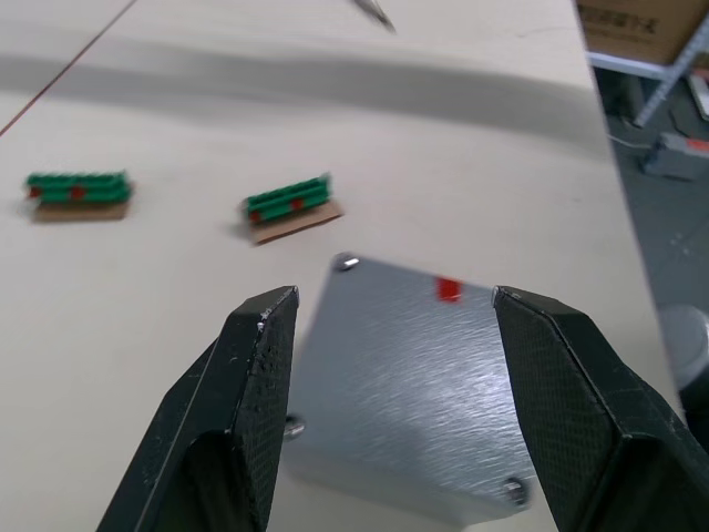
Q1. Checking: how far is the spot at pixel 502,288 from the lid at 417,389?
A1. ~2.2 inches

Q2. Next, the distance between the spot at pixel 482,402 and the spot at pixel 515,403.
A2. Roughly 2.1 inches in a straight line.

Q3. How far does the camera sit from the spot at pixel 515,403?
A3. I'd say 3.4 inches.

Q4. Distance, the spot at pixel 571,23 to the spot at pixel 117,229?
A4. It's about 18.6 inches.

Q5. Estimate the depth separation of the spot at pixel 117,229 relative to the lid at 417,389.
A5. The spot at pixel 117,229 is 4.0 inches farther back.

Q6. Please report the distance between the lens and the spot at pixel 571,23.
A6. Around 17.6 inches.

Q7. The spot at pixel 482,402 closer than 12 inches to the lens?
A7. yep

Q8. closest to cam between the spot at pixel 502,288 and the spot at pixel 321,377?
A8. The spot at pixel 502,288 is nearer the lens.

